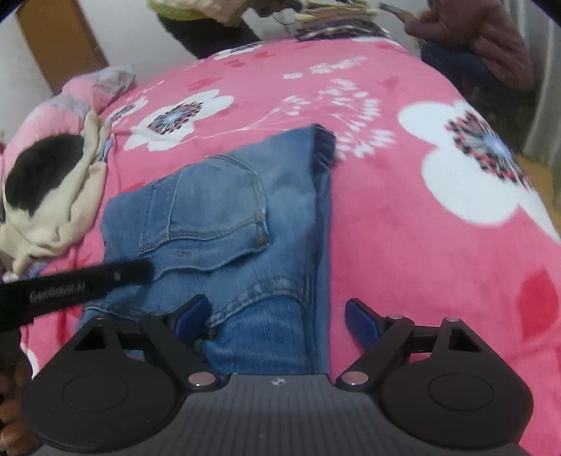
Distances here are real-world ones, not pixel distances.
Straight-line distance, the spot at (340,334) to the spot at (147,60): 205.9 centimeters.
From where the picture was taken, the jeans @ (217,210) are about 20.6 centimeters away.
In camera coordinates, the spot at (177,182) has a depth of 23.3 centimeters.
